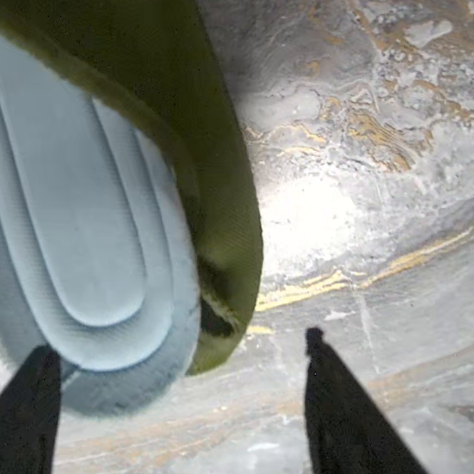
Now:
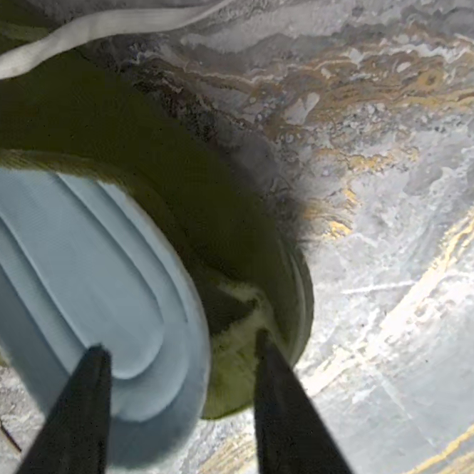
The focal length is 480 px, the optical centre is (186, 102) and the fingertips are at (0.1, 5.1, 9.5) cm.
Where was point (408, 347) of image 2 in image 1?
[402, 289]
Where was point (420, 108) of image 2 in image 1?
out of view
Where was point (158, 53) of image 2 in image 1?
out of view
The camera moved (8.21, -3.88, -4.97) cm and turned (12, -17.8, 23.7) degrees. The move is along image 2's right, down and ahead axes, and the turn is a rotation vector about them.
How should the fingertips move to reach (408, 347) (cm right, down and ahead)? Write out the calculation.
Match in image 1: (402, 289)
Lens distortion: small
With the camera's turn undone = (402, 289) rotated by (-12, 17.8, -23.7) degrees = (768, 299)
Disparity in x = 768 - 408 = 360 px
Pixels from centre = 768 - 186 = 582 px
Depth = (focal length × move right - pixels from centre × move ahead) / disparity = (480 × 8.21 - 582 × (-4.97)) / 360 = (3940.8 - (-2892.54)) / 360 = 6833.34 / 360 = 19.0 cm
Right of the camera ≈ 8.9 cm
Down from the camera ≈ 9.1 cm
Offset = (right, down, depth) - fingertips = (8.9, 9.1, 19.0) - (0.1, 5.1, 9.5) = (8.8, 4.0, 9.5) cm
Between the fingers? no
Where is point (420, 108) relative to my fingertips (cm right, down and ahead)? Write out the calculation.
Match in image 1: out of view, so can't triangulate
Depth ≈ 18.4 cm
Right of the camera = (x - centre x) × depth / focal length = (420 - 186) × 18.4 / 480 = 9.0 cm
Down from the camera = (y - centre y) × depth / focal length = (108 - 102) × 18.4 / 480 = 0.2 cm
Offset = (right, down, depth) - fingertips = (9.0, 0.2, 18.4) - (0.1, 5.1, 9.5) = (8.9, -4.9, 8.9) cm
Between the fingers? no
